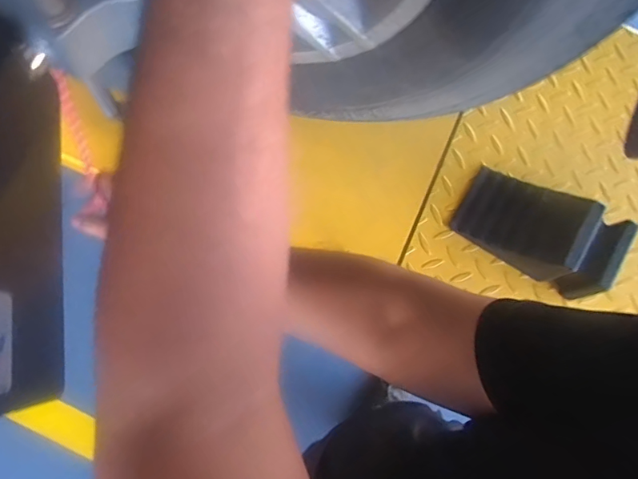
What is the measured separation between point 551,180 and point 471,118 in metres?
0.132

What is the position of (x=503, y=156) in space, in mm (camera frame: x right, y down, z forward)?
(241, -109, 644)

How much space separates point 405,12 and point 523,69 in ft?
0.321

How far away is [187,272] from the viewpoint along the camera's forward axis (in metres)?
0.185

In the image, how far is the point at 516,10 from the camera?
1.008ft

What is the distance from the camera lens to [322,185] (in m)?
0.595

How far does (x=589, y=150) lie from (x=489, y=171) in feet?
0.477

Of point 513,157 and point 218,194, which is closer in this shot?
point 218,194

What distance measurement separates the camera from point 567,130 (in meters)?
0.660

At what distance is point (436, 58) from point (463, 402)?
26.1 centimetres

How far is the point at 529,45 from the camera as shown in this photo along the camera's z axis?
337 millimetres

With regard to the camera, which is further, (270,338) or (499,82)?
(499,82)

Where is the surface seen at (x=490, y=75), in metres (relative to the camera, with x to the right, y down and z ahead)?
(0.132, -0.127, 0.382)

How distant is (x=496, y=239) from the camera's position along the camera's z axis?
1.910 ft

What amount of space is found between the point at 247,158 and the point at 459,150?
0.496 metres

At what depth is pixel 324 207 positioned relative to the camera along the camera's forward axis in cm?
59.4

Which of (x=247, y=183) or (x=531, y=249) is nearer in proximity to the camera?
(x=247, y=183)

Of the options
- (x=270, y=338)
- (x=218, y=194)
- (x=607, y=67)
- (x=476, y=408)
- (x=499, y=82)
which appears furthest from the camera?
(x=607, y=67)

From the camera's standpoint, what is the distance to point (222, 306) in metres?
0.191

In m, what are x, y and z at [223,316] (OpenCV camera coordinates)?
(-0.039, 0.032, 0.192)

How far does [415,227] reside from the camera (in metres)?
0.603

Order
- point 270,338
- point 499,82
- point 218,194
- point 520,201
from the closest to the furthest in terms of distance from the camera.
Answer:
point 218,194, point 270,338, point 499,82, point 520,201

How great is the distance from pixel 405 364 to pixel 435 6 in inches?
10.50
